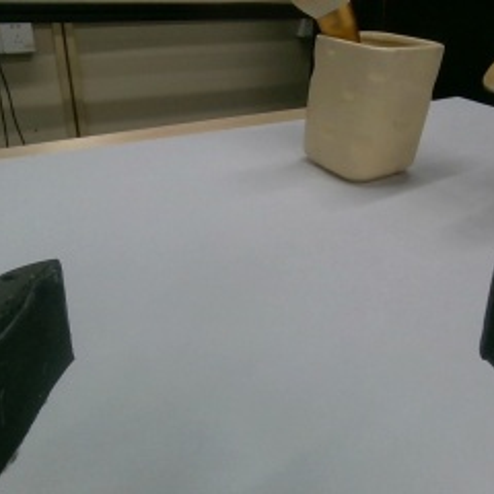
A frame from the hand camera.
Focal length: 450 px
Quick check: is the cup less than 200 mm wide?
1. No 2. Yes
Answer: 2. Yes
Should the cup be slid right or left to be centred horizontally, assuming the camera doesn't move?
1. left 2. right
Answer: 1. left
